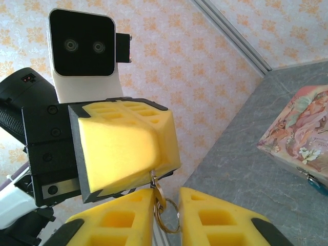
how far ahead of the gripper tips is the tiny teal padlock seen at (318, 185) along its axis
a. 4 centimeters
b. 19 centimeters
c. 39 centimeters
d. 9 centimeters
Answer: b
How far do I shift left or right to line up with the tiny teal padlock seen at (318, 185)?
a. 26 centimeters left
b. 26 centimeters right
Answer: b
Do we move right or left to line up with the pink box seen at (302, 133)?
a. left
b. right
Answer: b
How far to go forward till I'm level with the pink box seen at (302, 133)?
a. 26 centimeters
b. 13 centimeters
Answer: a
